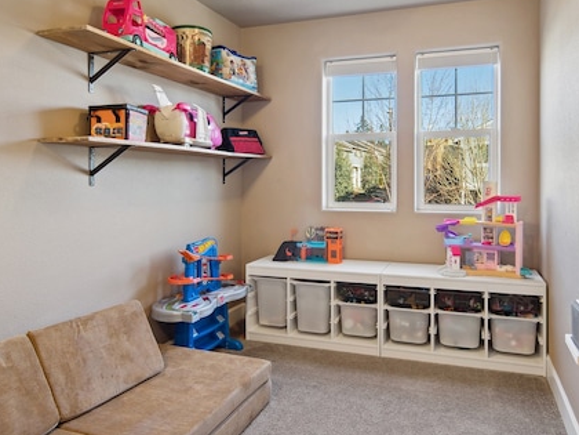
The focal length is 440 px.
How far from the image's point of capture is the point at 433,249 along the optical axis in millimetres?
3550

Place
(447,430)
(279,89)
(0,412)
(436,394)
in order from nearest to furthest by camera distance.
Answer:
(0,412)
(447,430)
(436,394)
(279,89)

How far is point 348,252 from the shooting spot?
3.84 metres

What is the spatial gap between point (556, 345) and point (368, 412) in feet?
4.04

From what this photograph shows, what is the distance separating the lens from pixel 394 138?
3706mm

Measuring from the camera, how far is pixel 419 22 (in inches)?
141

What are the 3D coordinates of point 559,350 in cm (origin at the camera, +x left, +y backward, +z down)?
(-160, -248, 78)

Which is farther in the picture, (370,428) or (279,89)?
(279,89)

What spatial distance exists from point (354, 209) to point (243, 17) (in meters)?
1.89

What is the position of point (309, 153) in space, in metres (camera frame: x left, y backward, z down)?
(-0.19, -3.95, -0.55)

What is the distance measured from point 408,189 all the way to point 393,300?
0.95 m

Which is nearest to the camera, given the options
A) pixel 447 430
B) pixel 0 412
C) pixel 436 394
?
pixel 0 412

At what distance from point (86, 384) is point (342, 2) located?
3134 millimetres

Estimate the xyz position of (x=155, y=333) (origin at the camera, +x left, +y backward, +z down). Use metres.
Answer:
(0.92, -3.11, 0.81)

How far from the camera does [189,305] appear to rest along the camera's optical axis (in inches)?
117

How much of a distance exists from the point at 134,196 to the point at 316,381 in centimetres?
167

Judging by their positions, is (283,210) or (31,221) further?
(283,210)

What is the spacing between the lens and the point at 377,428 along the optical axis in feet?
7.38

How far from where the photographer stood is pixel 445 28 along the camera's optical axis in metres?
3.50

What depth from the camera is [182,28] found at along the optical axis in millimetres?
3110

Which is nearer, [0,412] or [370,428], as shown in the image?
[0,412]

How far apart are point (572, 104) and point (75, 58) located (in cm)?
258

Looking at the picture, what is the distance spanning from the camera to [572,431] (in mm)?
2019
